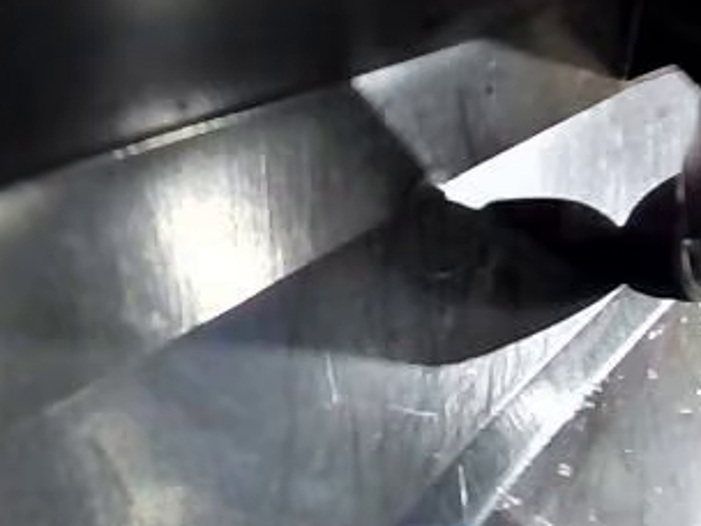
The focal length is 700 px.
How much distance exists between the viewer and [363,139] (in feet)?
0.234

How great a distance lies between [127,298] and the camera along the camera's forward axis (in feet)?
0.208

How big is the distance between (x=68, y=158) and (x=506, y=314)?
0.072m

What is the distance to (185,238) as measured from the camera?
6.3 cm

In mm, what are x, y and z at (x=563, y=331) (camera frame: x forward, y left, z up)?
(107, -33, -11)

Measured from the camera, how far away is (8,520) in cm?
11.3

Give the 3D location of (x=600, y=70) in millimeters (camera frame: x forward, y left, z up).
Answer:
(84, -30, 23)

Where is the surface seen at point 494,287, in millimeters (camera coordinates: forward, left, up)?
(106, -22, -4)

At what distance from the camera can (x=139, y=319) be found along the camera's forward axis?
2.55 inches

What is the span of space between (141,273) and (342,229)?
25mm

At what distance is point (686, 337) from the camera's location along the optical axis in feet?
0.406

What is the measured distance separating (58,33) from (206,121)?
0.014 m

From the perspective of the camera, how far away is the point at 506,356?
4.47 inches

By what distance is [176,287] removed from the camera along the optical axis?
0.065 m

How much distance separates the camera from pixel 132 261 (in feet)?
0.202

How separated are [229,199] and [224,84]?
1.1cm
